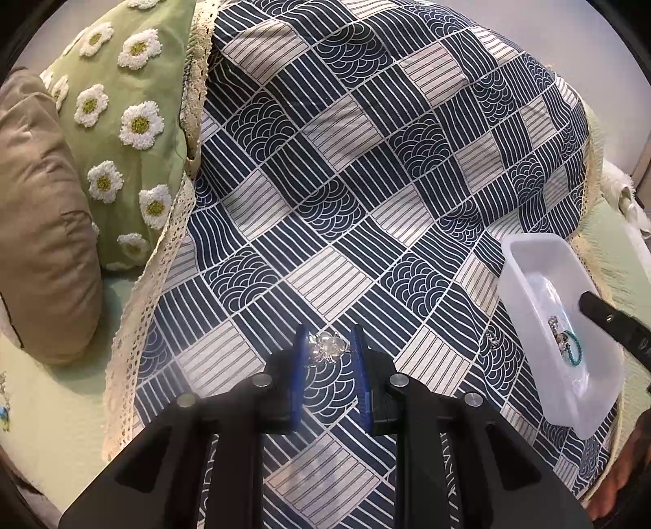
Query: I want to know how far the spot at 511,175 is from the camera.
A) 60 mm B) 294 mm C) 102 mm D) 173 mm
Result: B
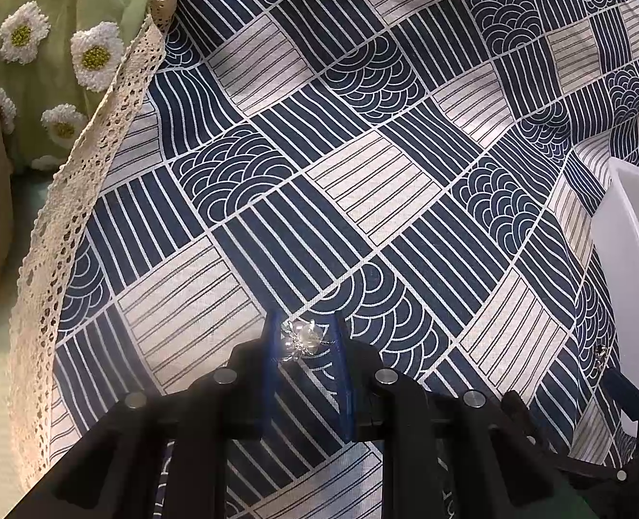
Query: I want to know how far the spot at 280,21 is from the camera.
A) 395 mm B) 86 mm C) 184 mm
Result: C
